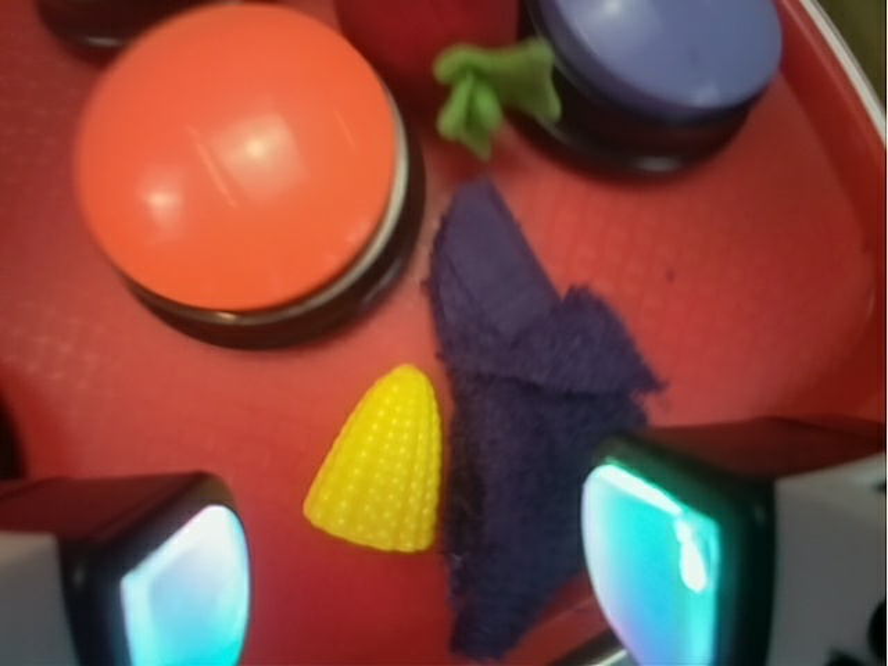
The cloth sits 11.7 cm from the camera.
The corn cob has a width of 2.7 cm.
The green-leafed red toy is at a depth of 10.4 cm.
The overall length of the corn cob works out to 3.9 cm.
